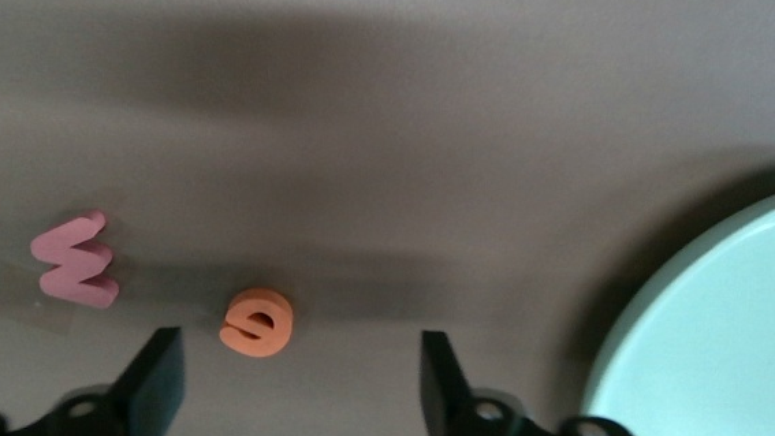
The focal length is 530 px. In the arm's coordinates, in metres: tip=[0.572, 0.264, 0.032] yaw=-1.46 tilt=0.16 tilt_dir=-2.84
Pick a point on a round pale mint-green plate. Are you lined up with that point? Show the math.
Round pale mint-green plate: pixel (685, 362)
Spot straight below the gripper: (308, 290)
Gap right in the image ≈ 0.149 m
Gap up in the image ≈ -0.034 m
Image right, in the arm's axes = (cos(yaw), sin(yaw)) = (cos(-1.46), sin(-1.46)) = (0.111, -0.994)
Image up, in the arm's axes = (-sin(yaw), cos(yaw)) = (0.994, 0.111)
Move = gap right * image right + gap up * image up = 0.149 * (0.111, -0.994) + (-0.034) * (0.994, 0.111) = (-0.017, -0.152) m
Goal = tip + move = (0.572, 0.264) + (-0.017, -0.152) = (0.555, 0.112) m
Length of the move = sqrt((-0.017)^2 + (-0.152)^2) = 0.153 m
Lined up (within 0.02 m)? 0.153 >= 0.02, so no
